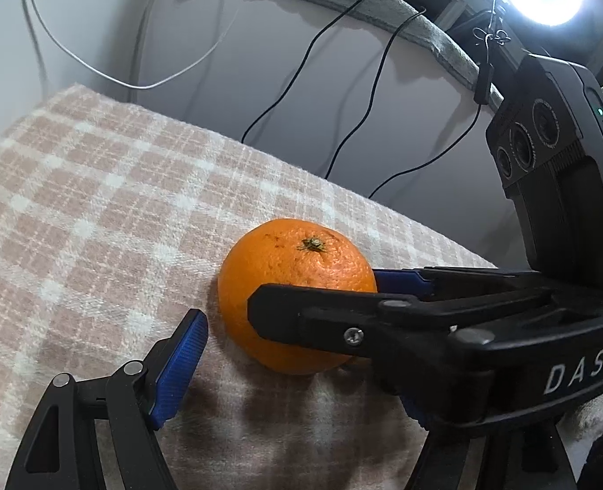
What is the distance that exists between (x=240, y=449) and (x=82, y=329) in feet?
0.284

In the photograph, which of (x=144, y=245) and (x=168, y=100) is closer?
(x=144, y=245)

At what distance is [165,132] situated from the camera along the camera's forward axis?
0.170 meters

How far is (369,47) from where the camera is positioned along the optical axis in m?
0.277

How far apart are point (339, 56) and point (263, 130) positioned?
160 mm

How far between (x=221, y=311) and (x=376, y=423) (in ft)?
0.366

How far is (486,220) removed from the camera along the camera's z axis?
0.530m

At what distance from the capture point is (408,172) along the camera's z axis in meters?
0.443

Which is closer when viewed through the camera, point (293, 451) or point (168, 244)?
point (293, 451)

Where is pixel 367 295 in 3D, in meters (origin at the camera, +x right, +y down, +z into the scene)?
(0.018, 0.014, 0.073)

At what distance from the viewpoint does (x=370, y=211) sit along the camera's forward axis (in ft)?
0.795

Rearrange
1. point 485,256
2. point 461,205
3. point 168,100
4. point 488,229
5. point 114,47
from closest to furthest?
1. point 114,47
2. point 168,100
3. point 461,205
4. point 488,229
5. point 485,256

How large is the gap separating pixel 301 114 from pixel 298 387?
35.4cm

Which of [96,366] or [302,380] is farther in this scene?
[302,380]

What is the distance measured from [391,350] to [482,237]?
68.6 cm

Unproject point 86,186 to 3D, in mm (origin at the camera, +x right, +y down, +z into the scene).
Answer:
(-123, -33, 118)

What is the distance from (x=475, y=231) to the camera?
0.561 metres

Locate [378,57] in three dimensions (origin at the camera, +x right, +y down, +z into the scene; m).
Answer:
(0.105, -0.246, 0.287)

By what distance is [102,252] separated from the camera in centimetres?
10.8

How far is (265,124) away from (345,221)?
24.4cm

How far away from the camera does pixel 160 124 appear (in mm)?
171

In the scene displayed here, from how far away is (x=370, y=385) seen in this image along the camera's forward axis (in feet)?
0.471

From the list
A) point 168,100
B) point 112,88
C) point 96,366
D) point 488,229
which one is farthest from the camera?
point 488,229
